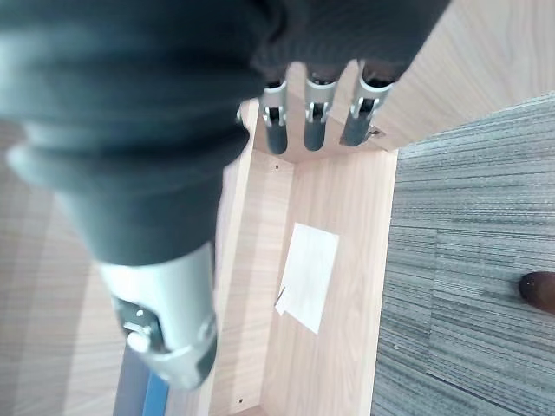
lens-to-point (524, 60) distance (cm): 14.0
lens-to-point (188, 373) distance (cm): 8.2
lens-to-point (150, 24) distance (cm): 4.4
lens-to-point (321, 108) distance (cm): 14.7
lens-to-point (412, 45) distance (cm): 7.1
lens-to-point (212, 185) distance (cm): 6.3
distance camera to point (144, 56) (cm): 4.5
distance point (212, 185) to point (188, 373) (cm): 5.8
